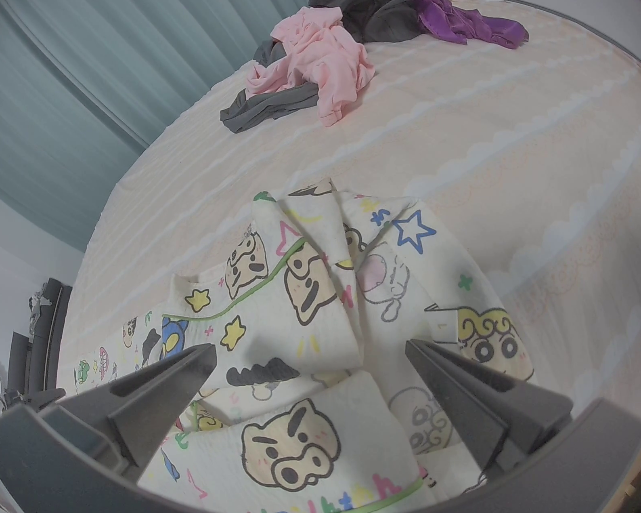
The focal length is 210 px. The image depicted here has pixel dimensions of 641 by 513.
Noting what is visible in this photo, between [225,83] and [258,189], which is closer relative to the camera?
[258,189]

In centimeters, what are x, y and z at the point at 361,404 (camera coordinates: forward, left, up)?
(8.2, -1.9, -6.5)

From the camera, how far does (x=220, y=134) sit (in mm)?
338

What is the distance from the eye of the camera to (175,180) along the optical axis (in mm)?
337

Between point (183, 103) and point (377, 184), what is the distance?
150.5 centimetres

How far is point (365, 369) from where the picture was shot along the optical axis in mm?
100

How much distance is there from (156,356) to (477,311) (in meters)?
0.25

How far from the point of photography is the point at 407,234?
0.12 metres

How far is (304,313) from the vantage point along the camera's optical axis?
0.10 meters

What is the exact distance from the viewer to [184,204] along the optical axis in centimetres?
26.8

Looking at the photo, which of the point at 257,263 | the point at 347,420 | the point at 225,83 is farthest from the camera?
the point at 225,83

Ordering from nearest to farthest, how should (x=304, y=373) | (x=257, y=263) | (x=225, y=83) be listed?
1. (x=304, y=373)
2. (x=257, y=263)
3. (x=225, y=83)

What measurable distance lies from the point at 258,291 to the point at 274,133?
224 millimetres

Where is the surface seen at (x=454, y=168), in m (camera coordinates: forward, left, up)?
(0.127, -0.096, 0.061)

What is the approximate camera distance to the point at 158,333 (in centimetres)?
16.8

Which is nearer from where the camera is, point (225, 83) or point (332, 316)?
point (332, 316)

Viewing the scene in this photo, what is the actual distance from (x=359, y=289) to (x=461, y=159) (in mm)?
120

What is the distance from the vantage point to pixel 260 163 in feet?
0.73

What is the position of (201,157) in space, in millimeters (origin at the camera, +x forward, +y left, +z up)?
(325, 219, 182)

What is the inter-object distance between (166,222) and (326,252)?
290 millimetres

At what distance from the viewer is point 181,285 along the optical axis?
0.16 metres

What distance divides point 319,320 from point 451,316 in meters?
0.06

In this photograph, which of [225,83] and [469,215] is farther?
[225,83]
